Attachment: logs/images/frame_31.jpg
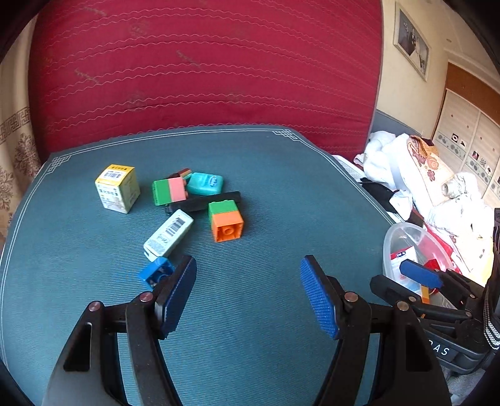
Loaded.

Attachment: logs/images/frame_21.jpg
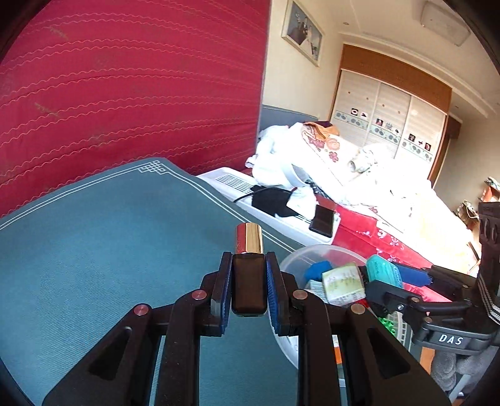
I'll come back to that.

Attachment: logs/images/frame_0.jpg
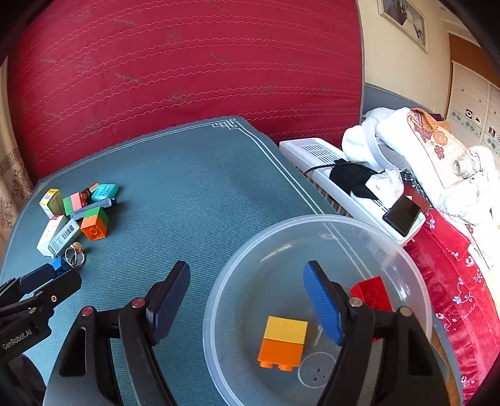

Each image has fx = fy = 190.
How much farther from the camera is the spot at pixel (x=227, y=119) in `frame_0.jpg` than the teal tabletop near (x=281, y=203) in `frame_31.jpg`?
23.3 cm
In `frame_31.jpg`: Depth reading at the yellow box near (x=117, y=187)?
19.7 cm
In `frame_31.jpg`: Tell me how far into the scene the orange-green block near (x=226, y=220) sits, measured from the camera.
21.6 cm
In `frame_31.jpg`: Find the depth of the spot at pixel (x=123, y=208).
22.3 cm
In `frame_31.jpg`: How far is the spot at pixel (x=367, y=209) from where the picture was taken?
32.9 cm
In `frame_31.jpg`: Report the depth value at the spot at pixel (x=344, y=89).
70.7 cm
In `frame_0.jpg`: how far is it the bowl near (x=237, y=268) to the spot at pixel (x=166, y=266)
9.1 cm
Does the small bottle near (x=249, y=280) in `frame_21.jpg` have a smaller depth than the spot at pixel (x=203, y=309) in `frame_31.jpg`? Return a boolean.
true
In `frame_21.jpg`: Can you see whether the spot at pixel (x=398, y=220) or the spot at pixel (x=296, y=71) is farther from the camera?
the spot at pixel (x=296, y=71)
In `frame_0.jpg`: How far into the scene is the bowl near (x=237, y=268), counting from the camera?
16.6 cm
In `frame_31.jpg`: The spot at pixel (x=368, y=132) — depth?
98.6 cm
